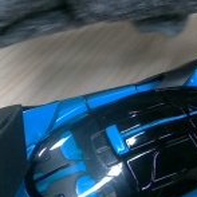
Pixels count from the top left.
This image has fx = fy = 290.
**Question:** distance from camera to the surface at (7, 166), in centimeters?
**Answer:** About 7.6 cm

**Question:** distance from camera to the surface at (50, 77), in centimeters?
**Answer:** About 16.3 cm

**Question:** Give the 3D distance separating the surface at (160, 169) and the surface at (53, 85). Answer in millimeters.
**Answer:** About 84 mm

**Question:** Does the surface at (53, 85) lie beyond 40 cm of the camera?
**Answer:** No

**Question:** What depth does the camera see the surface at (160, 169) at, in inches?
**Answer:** About 3.7 in

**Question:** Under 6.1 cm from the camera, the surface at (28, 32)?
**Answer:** No

